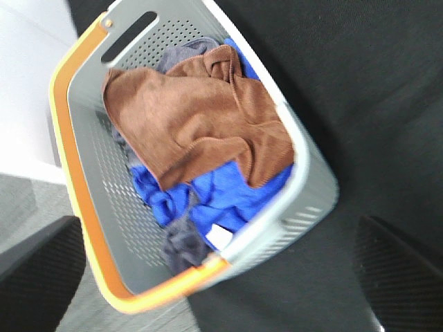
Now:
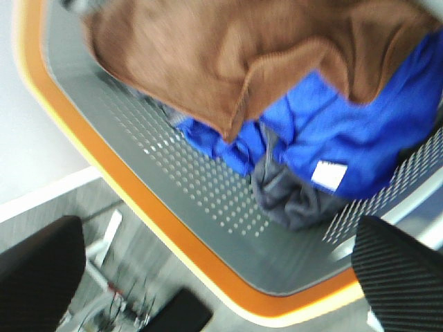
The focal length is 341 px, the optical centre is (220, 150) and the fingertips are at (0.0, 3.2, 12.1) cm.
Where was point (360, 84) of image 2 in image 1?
[255, 175]
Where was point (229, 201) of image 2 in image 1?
[141, 234]
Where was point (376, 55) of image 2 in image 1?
[269, 161]
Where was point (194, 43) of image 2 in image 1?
[170, 113]
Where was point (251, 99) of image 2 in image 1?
[189, 164]
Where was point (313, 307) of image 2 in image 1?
[156, 294]
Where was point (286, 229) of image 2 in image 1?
[172, 273]
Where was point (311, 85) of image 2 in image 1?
[230, 170]
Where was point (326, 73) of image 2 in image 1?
[241, 163]
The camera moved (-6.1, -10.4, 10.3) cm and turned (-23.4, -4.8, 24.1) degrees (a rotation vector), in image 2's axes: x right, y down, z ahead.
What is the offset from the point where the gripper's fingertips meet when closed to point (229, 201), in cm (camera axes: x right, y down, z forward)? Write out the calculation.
Same point in image 1: (141, 234)
Lens distortion: small
With the camera's turn undone = (141, 234) rotated by (23.4, 4.8, -24.1) degrees = (183, 114)
Disparity in y = 114 - 201 = -87 px
Pixels from centre = 114 - 150 = -36 px
Depth = (focal length · move down - pixels from centre · move ahead) / disparity = (341 · (-10.4) - (-36) · 10.3) / (-87) = (-3546.4 - (-370.8)) / (-87) = -3175.6 / (-87) = 36.5 cm
Right of the camera = (x - centre x) · depth / focal length = (229 - 220) · 36.5 / 341 = 1.0 cm
Down from the camera = (y - centre y) · depth / focal length = (201 - 150) · 36.5 / 341 = 5.5 cm
From the fingertips = (right, down, depth) - fingertips = (1.0, 5.5, 36.5) - (0.0, 3.2, 12.1) = (1.0, 2.3, 24.4) cm
Between the fingers? no
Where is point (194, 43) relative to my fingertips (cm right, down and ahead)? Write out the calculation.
Same point in image 1: (170, 113)
Lens distortion: small
With the camera's turn undone = (170, 113) rotated by (23.4, 4.8, -24.1) degrees = (151, -16)
Disparity in y = -16 - 43 = -59 px
Pixels from centre = -16 - 150 = -166 px
Depth = (focal length · move down - pixels from centre · move ahead) / disparity = (341 · (-10.4) - (-166) · 10.3) / (-59) = (-3546.4 - (-1709.8)) / (-59) = -1836.6 / (-59) = 31.1 cm
Right of the camera = (x - centre x) · depth / focal length = (194 - 220) · 31.1 / 341 = -2.4 cm
Down from the camera = (y - centre y) · depth / focal length = (43 - 150) · 31.1 / 341 = -9.8 cm
From the fingertips = (right, down, depth) - fingertips = (-2.4, -9.8, 31.1) - (0.0, 3.2, 12.1) = (-2.4, -13.0, 19.0) cm
Between the fingers? no
